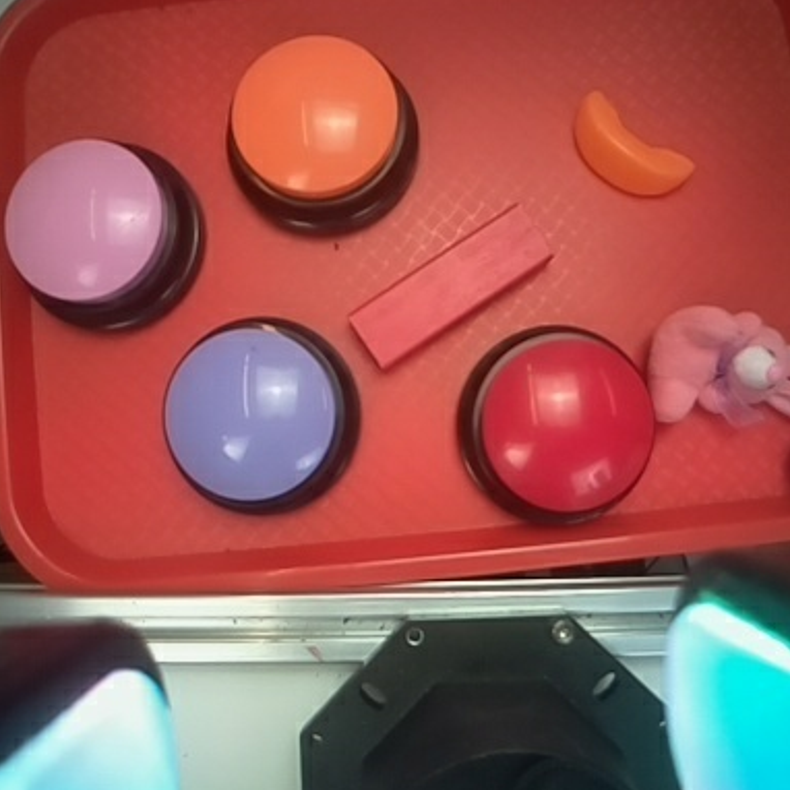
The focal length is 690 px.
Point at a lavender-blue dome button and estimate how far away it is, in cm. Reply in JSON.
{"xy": [259, 410], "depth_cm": 27.0}
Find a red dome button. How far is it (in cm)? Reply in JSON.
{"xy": [559, 422], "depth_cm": 26.8}
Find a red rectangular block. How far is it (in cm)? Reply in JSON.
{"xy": [451, 284], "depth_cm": 29.6}
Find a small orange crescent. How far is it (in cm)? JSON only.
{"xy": [627, 147], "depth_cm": 30.6}
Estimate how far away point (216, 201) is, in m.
0.311
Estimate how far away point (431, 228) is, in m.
0.314
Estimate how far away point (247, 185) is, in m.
0.294
